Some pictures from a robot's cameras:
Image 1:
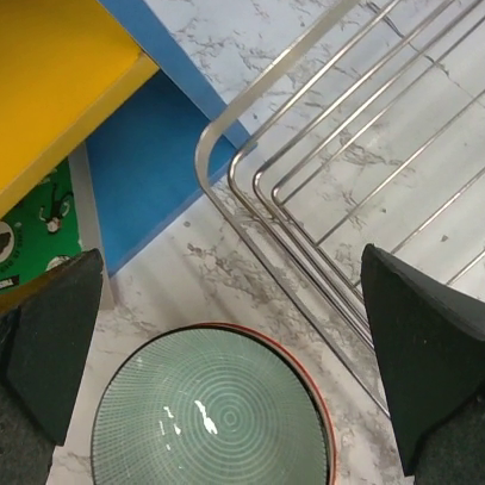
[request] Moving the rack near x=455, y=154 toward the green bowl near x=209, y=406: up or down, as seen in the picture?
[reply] down
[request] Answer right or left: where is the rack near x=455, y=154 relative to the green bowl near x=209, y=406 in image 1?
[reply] right
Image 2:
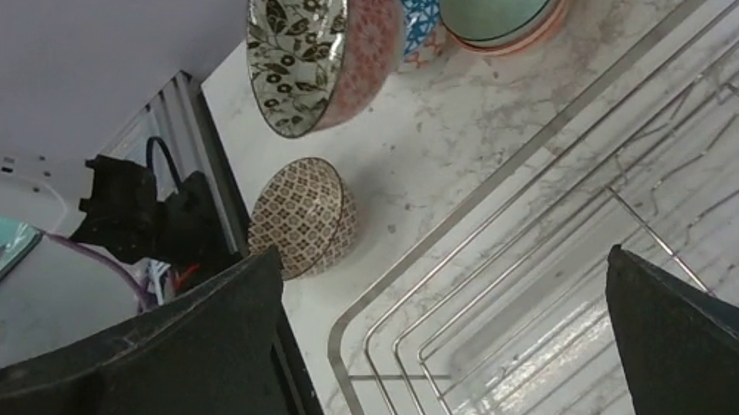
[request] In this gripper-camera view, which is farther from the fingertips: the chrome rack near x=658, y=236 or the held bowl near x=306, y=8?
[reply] the chrome rack
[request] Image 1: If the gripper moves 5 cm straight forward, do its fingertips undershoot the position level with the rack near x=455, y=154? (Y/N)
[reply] Y
